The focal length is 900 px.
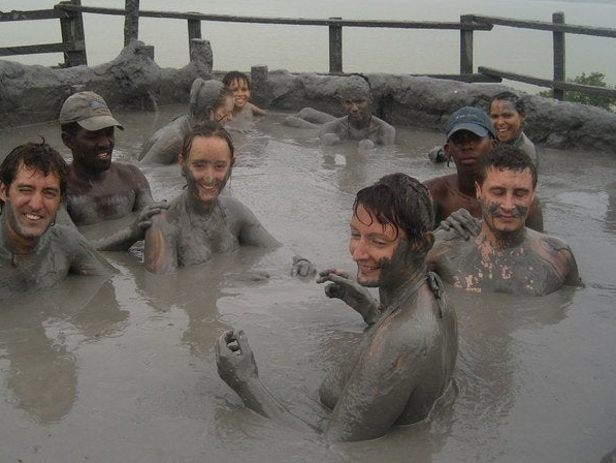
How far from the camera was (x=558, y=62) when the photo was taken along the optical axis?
406 inches

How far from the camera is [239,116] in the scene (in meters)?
10.1

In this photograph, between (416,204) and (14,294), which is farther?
(14,294)

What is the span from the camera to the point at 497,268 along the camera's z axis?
4923 millimetres

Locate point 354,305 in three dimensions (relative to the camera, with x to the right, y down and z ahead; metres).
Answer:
(0.20, 0.33, 3.96)

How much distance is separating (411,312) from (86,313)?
2.05 metres

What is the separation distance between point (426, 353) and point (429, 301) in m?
0.21

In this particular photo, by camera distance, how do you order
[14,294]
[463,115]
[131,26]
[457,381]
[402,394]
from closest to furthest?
[402,394]
[457,381]
[14,294]
[463,115]
[131,26]

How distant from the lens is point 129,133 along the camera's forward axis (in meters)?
9.78

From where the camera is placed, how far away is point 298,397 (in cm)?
378

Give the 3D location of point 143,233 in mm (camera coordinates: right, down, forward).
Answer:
(-1011, 10, 5480)

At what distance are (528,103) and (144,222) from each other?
5094mm

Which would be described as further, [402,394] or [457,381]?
[457,381]

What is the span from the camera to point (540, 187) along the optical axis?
24.6 ft

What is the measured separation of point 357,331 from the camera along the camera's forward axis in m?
4.48

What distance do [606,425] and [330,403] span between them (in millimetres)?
1085

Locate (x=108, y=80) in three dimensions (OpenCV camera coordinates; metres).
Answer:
(-2.43, -1.85, 10.83)

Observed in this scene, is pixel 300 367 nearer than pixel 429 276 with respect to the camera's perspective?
No

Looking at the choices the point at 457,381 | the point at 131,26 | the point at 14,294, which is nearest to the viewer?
the point at 457,381

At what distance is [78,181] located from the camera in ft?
20.0

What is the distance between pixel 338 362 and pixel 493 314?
103 centimetres

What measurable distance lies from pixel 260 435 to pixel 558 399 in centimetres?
129

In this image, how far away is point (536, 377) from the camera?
400cm
